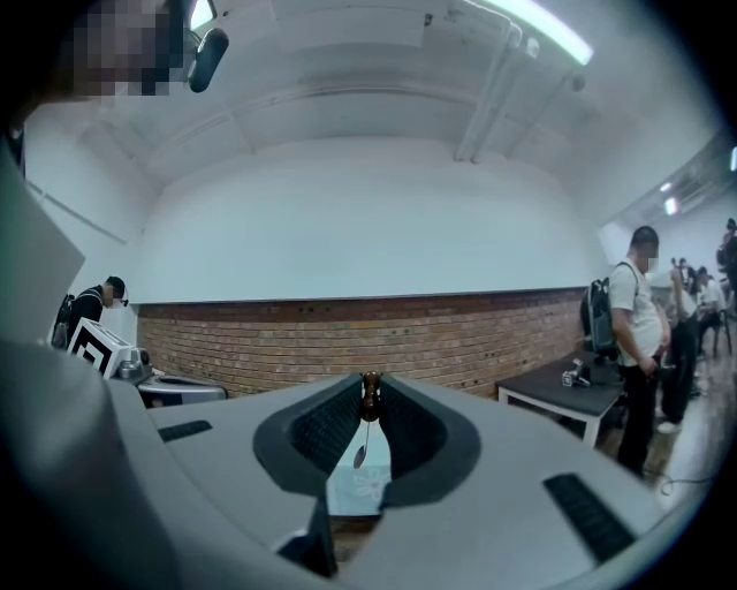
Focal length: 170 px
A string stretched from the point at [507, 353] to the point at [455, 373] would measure 47.2 centimeters.
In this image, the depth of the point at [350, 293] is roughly 104.2 centimeters.
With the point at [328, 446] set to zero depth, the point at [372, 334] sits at 105.9 centimeters.
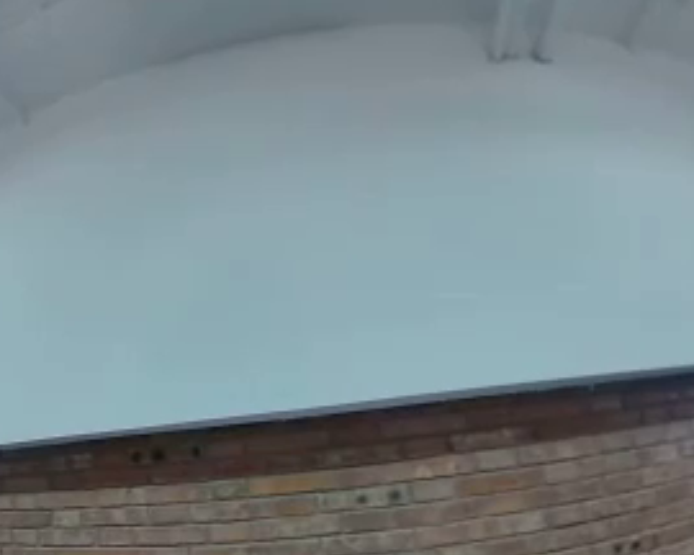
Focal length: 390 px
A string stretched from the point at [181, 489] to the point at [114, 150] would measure 125.3 centimeters.
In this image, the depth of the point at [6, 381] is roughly 91.3 centimeters.
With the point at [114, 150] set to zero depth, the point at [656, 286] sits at -37.8 centimeters.
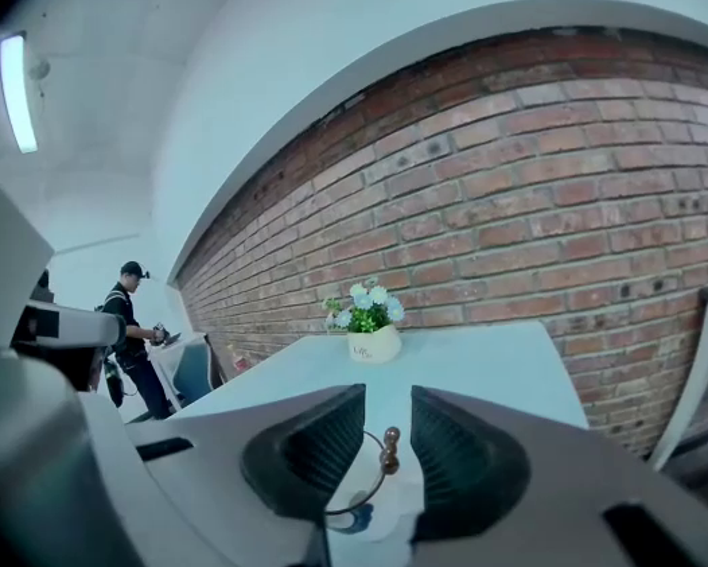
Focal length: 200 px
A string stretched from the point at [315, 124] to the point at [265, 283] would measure 67.0 centimeters.
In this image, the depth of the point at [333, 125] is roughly 53.7 centimeters.
